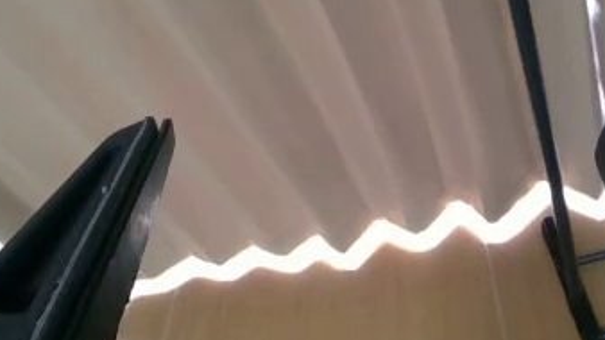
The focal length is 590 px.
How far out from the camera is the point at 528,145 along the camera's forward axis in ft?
3.928

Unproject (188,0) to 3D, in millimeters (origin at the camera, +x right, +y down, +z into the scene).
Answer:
(-183, -274, 950)

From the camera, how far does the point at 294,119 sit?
1.155 metres

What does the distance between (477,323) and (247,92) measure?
66.3 cm

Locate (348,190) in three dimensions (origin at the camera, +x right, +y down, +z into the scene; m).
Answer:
(0.103, 0.045, 1.317)

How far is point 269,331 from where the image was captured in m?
1.410

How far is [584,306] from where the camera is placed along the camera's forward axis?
1.071 m

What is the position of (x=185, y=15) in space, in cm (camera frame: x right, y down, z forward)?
(-19.2, -25.5, 96.8)

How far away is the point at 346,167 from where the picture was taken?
1.256 meters

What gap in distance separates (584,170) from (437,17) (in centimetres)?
49.1

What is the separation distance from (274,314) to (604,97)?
0.885 m

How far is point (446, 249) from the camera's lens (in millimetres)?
1341

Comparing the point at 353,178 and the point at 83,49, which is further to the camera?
the point at 353,178

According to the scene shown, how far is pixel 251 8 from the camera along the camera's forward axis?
0.971 metres

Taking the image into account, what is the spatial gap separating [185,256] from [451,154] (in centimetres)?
74.1

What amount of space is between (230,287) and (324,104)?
647mm

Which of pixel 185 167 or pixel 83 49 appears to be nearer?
pixel 83 49

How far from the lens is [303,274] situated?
147.2 centimetres

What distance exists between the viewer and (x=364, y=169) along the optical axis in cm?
126.7

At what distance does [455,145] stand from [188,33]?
58.3 centimetres
